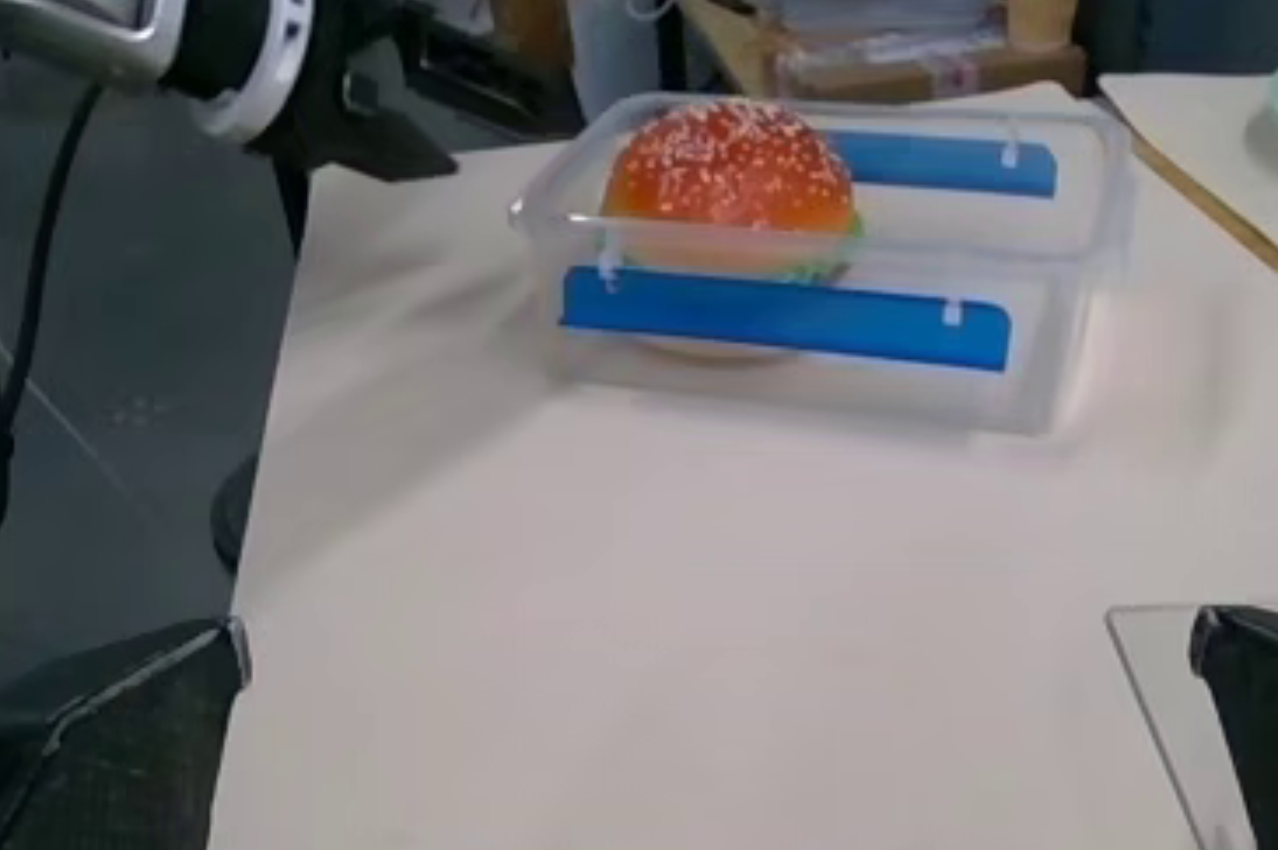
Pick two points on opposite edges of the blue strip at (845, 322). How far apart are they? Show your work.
Physical span ≈ 14.2 cm
Opposite edges: (567, 293), (1009, 339)
Span in the image = √((1009 - 567)² + (339 - 293)²) = 444 px
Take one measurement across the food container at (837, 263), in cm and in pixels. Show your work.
Physical span ≈ 18.2 cm
Opposite edges: (532, 255), (1110, 271)
Span in the image = √((1110 - 532)² + (271 - 255)²) = 578 px
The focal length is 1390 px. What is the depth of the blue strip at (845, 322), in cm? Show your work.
Distance from the camera = focal length · physical span / span in the image = 1390 · 14.2 / 444 = 44.5 cm
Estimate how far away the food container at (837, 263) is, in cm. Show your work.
Distance from the camera = focal length · physical span / span in the image = 1390 · 18.2 / 578 = 43.8 cm
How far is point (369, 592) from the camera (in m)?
0.401
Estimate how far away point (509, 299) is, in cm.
54.3
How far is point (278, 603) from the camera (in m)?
0.397
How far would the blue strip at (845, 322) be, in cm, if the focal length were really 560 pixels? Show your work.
Distance from the camera = focal length · physical span / span in the image = 560 · 14.2 / 444 = 17.9 cm
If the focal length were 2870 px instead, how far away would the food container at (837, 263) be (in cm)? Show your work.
Distance from the camera = focal length · physical span / span in the image = 2870 · 18.2 / 578 = 90.4 cm
